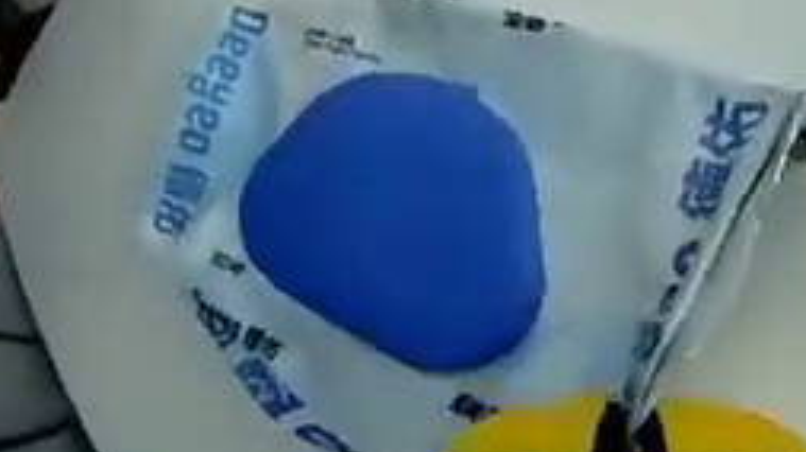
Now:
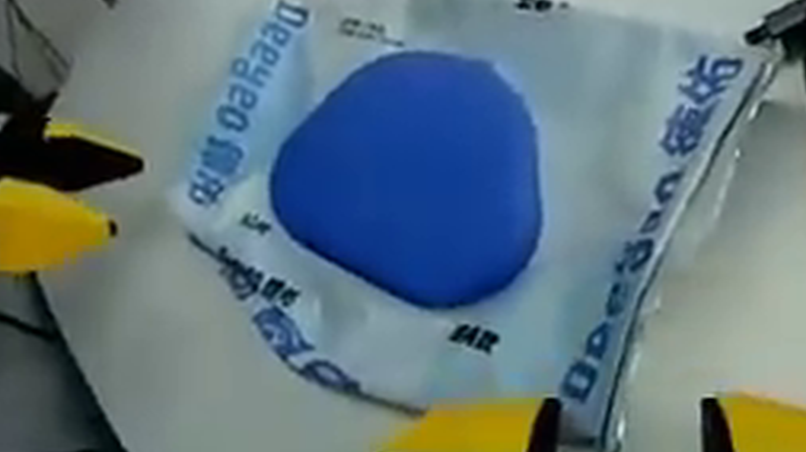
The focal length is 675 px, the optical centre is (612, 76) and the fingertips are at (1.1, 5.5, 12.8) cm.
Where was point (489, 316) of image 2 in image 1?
[490, 387]
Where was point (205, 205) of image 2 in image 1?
[173, 236]
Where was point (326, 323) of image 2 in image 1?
[314, 380]
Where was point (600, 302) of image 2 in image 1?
[614, 385]
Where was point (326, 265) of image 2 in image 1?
[309, 316]
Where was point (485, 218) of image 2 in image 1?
[481, 275]
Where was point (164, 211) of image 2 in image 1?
[129, 241]
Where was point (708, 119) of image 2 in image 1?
[729, 177]
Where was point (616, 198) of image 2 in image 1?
[630, 267]
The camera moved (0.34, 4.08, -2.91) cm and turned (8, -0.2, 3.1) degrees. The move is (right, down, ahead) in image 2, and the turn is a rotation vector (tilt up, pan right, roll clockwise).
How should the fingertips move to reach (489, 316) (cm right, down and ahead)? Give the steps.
Match in image 1: (490, 387)
Lens distortion: too large to triangulate
Estimated depth: about 15.7 cm
Right of the camera: about -3.0 cm
Down from the camera: about 5.9 cm
From the fingertips = (right, down, depth) - fingertips = (-3.0, 5.9, 15.7) - (1.1, 5.5, 12.8) = (-4.1, 0.4, 2.9) cm
Is that point where the fingertips would close? no
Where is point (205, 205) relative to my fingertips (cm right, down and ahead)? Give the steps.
Match in image 1: (173, 236)
Lens distortion: large, but it has little effect on this depth
With the camera's turn undone = (173, 236) rotated by (-8, 0.2, -3.1) degrees = (168, 364)
Disparity in y = 364 - 205 = 159 px
Pixels from centre = 364 - 76 = 288 px
Depth = (focal length * move down - pixels from centre * move ahead) / disparity = (675 * 4.08 - 288 * (-2.91)) / 159 = (2754 - (-838.08)) / 159 = 3592.08 / 159 = 22.6 cm
Right of the camera: about -15.9 cm
Down from the camera: about 5.0 cm
From the fingertips = (right, down, depth) - fingertips = (-15.9, 5.0, 22.6) - (1.1, 5.5, 12.8) = (-17.0, -0.5, 9.8) cm
Is that point where the fingertips would close? no
